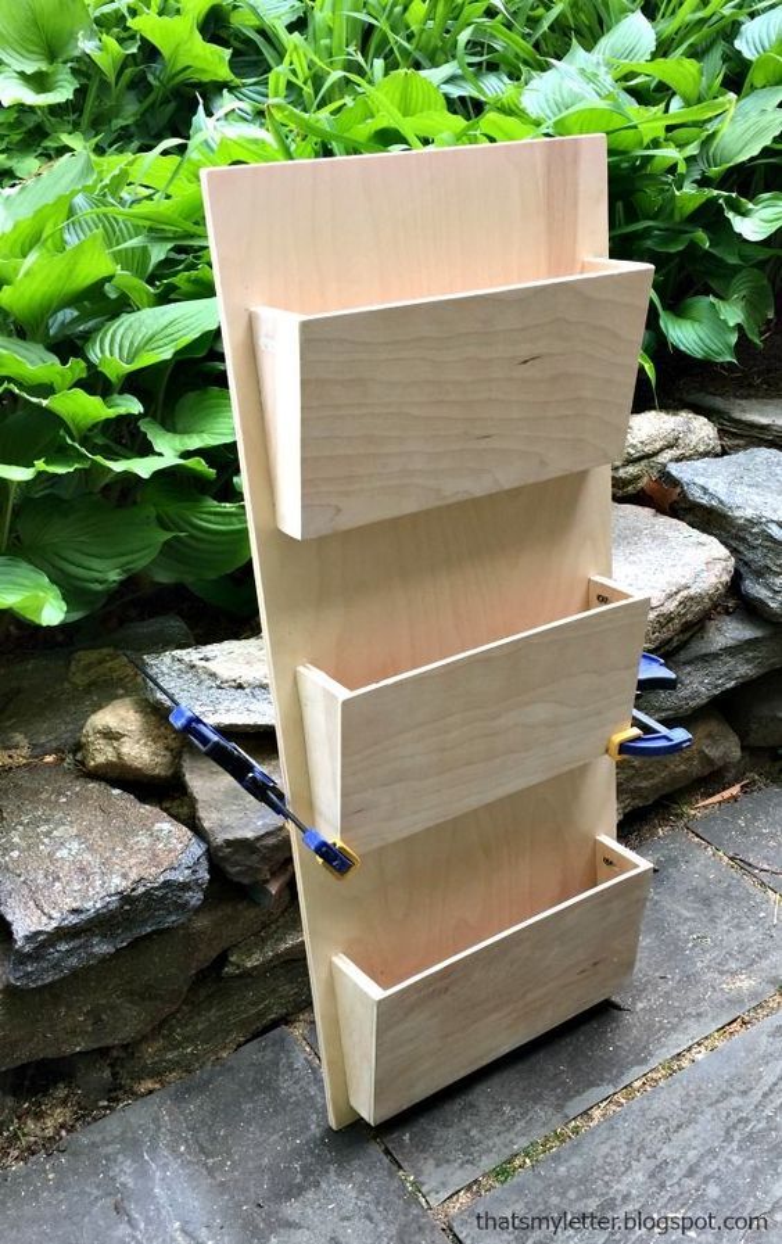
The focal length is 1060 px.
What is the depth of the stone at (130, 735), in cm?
135.9
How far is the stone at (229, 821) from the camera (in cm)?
129.4
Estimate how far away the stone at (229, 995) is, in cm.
140.4
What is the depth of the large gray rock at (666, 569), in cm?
171.4
